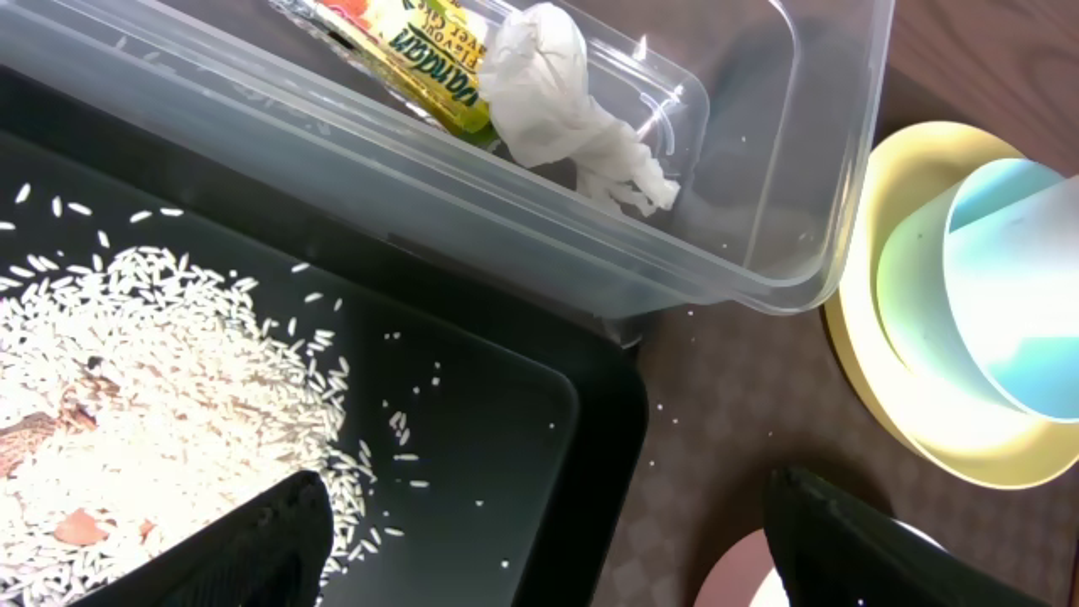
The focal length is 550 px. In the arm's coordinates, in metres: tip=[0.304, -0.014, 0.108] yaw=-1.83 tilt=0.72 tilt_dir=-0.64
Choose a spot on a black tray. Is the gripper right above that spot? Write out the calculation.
Black tray: pixel (489, 420)
Going straight down, the gripper lands at: (444, 454)
Error right in the picture: about 0.016 m
Error up in the picture: about 0.013 m
Picture right, in the arm's axes = (cos(yaw), sin(yaw)) = (cos(-1.83), sin(-1.83)) = (-0.256, -0.967)
Picture up, in the arm's axes = (-sin(yaw), cos(yaw)) = (0.967, -0.256)
Move = error right * picture right + error up * picture up = 0.016 * (-0.256, -0.967) + 0.013 * (0.967, -0.256) = (0.008, -0.019) m
New position = tip + move = (0.304, -0.014) + (0.008, -0.019) = (0.312, -0.033) m
Distance to move = sqrt(0.008^2 + (-0.019)^2) = 0.021 m
Lined up (within 0.02 m)? 0.021 >= 0.02, so no
